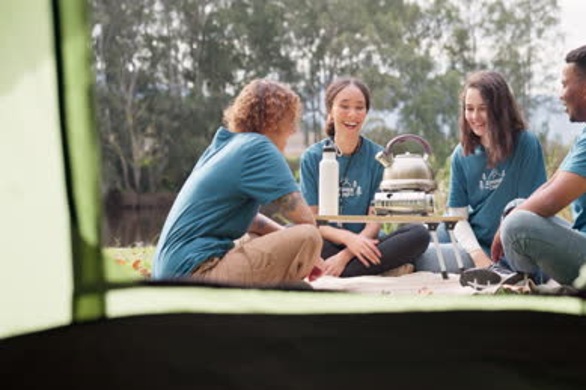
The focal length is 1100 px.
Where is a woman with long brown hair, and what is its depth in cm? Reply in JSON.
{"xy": [487, 167], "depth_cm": 505.3}
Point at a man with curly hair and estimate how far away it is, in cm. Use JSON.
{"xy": [237, 198], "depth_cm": 409.0}
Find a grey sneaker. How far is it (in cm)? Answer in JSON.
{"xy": [490, 277], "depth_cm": 466.7}
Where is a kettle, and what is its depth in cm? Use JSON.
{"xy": [407, 167], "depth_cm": 496.6}
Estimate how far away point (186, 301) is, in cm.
320.9
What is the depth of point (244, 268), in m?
4.086
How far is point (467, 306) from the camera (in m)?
3.194
